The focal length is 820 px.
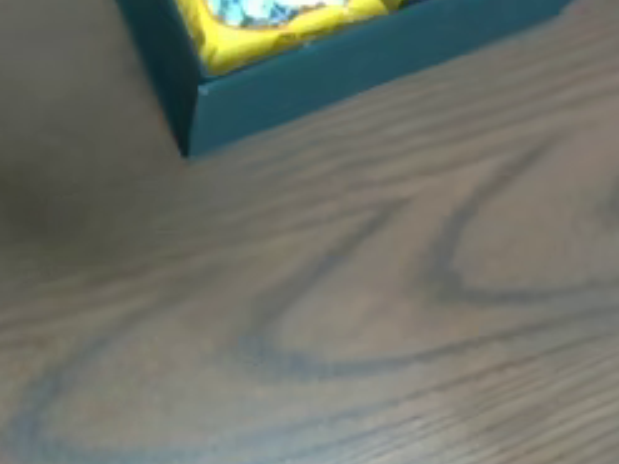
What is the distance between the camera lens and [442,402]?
38.2 centimetres

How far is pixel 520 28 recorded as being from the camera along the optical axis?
0.44 meters

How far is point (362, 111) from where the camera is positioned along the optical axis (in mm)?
415

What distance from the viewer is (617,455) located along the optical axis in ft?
1.28

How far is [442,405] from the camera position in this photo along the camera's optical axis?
1.252ft

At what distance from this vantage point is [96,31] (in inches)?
15.73

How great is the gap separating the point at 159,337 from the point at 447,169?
16.2 cm

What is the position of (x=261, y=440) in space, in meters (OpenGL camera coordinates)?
(-0.022, -0.093, -0.361)

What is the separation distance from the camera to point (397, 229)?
0.40 m

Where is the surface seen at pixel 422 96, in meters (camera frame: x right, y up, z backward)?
(0.052, 0.065, -0.423)

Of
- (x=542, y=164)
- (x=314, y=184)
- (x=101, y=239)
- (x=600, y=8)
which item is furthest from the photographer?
(x=600, y=8)

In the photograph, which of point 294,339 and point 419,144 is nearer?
point 294,339

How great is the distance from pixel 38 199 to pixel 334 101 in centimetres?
15.1

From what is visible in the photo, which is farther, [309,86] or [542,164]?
[542,164]

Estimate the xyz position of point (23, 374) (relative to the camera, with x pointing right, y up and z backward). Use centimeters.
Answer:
(-12.8, -6.4, -34.7)

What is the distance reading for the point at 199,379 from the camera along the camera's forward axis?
14.27 inches

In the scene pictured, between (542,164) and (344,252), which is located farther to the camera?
(542,164)

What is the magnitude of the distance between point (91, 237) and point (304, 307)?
0.10 metres

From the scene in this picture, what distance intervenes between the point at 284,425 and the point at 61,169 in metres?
0.16

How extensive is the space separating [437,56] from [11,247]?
0.22m

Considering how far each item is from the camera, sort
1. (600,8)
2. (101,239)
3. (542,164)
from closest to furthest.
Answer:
(101,239) < (542,164) < (600,8)

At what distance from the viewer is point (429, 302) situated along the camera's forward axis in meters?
0.39

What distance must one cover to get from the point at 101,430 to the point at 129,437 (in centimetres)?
1.3
